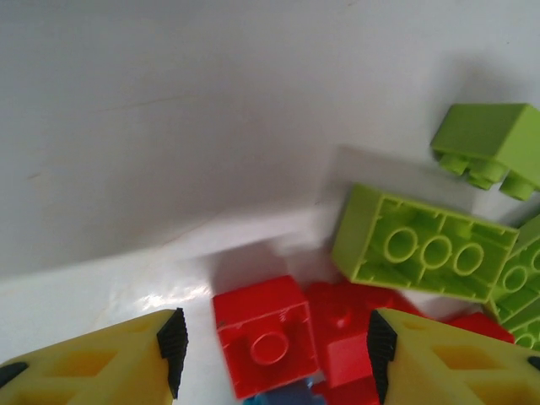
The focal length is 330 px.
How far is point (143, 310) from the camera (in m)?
0.12
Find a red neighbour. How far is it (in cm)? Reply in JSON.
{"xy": [346, 337], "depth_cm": 10.9}
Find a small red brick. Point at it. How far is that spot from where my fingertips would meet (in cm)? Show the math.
Where the fingertips would meet: pixel (275, 325), depth ≈ 9.4 cm
Small red brick: pixel (266, 342), depth ≈ 11.3 cm
Forward = object depth - fingertip depth = 11.3 - 9.4 = 1.9 cm
Right of the fingertips ≈ -0.3 cm
Down from the fingertips ≈ 1.3 cm
Straight-line distance = √(forward² + right² + down²) = √(1.9² + (-0.3)² + 1.3²) = 2.3 cm
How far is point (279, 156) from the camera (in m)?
0.12
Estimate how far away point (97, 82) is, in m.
0.10
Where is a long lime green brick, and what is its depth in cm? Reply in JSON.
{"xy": [424, 253], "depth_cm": 12.5}
